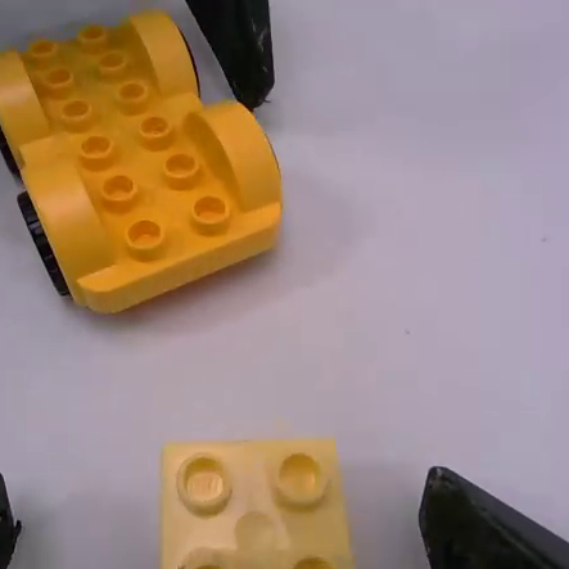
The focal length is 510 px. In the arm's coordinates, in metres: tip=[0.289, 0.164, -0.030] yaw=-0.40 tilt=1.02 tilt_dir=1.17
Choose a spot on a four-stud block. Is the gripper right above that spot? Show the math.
Four-stud block: pixel (261, 541)
Going straight down, the gripper lands at: (217, 498)
Error right in the image ≈ 0.007 m
Error up in the image ≈ -0.009 m
Image right, in the arm's axes = (cos(yaw), sin(yaw)) = (cos(-0.40), sin(-0.40)) = (0.921, -0.389)
Image up, in the arm's axes = (-sin(yaw), cos(yaw)) = (0.389, 0.921)
Move = error right · image right + error up · image up = 0.007 · (0.921, -0.389) + (-0.009) · (0.389, 0.921) = (0.003, -0.011) m
New position = tip + move = (0.289, 0.164) + (0.003, -0.011) = (0.292, 0.153) m
Distance to move = √(0.003² + (-0.011)²) = 0.011 m
Lined up (within 0.02 m)? 0.011 < 0.02, so yes
